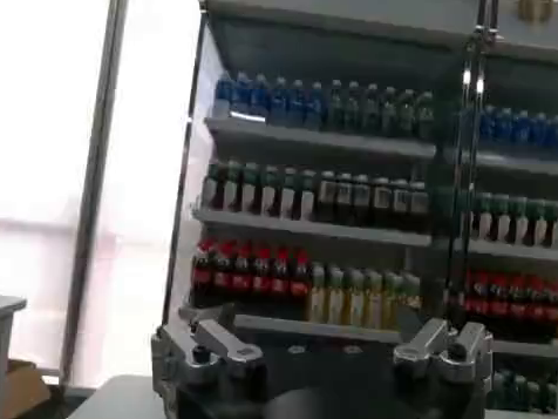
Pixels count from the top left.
The estimated depth of the point at x=341, y=208 from the camera is 4.8 ft.
Comparing the point at x=81, y=53 with the point at x=555, y=397, the nearer to the camera is the point at x=555, y=397.
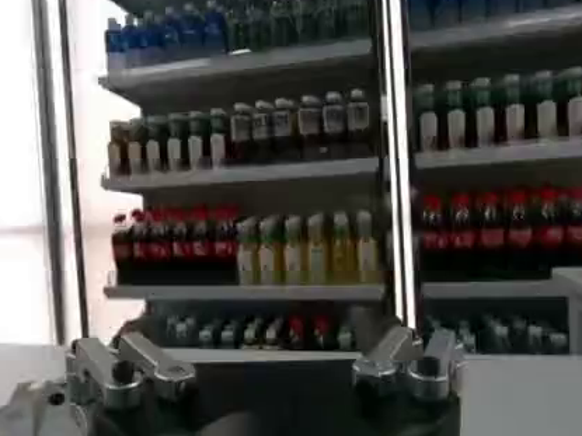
The estimated depth of the point at x=358, y=303 from the camera is 5.0 ft.
Comparing the point at x=288, y=348 with the point at x=375, y=202, the nearer to the camera is the point at x=288, y=348.
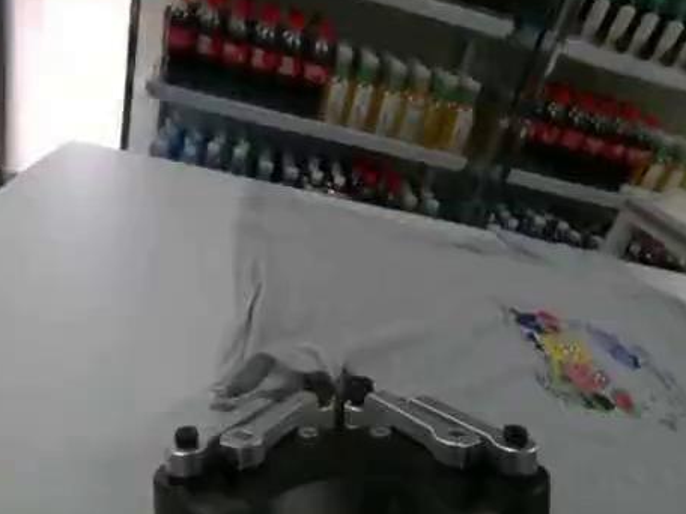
The estimated depth of the point at x=194, y=382 from the camera is 1.0 ft.
Comparing the point at x=250, y=320 with the point at x=418, y=307, the nearer to the camera is the point at x=250, y=320.
